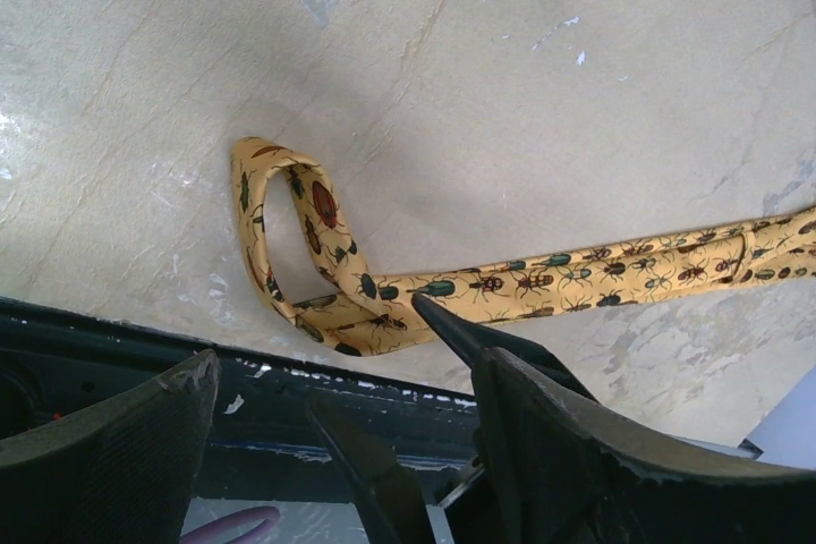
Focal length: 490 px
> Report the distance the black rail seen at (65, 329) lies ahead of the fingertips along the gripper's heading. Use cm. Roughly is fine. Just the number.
6
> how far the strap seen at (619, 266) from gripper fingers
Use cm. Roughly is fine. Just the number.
28
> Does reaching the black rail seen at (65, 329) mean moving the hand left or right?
left
